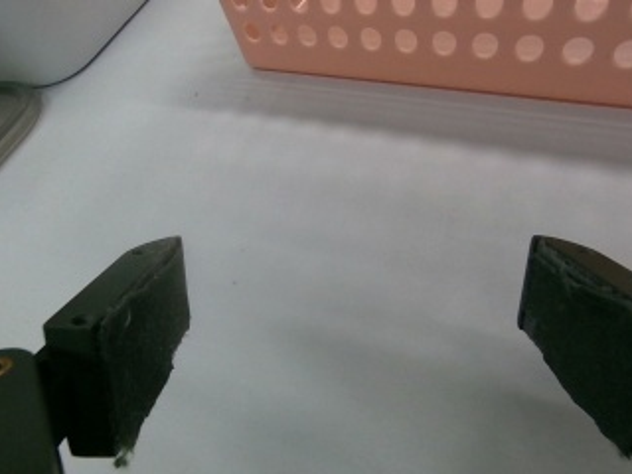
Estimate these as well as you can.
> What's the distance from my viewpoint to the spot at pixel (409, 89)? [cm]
Approximately 18.5 cm.
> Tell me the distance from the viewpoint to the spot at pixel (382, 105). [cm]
18.3 cm, roughly.
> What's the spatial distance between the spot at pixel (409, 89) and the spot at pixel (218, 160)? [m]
I get 0.088 m.
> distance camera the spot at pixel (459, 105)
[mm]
Close to 172 mm.
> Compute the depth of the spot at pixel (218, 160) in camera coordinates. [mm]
About 186 mm from the camera.
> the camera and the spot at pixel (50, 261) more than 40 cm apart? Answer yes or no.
No.
